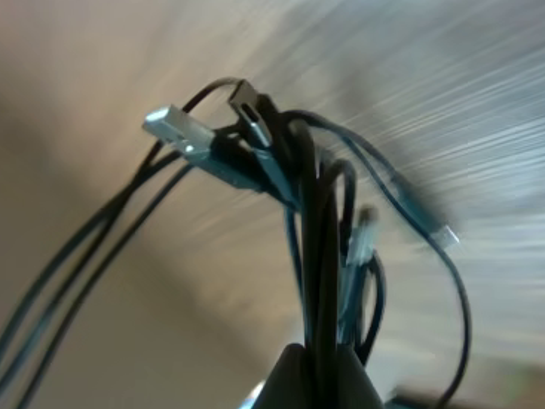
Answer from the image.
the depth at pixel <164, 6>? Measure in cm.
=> Estimated at 27.8 centimetres.
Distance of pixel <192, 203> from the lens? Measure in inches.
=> It's about 20.3 inches away.
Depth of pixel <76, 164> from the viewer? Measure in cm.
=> Looks like 71.9 centimetres.
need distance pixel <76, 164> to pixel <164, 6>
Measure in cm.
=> Around 49.5 centimetres.
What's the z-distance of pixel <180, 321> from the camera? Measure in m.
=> Roughly 0.834 metres.
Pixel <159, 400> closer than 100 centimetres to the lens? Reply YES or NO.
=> YES
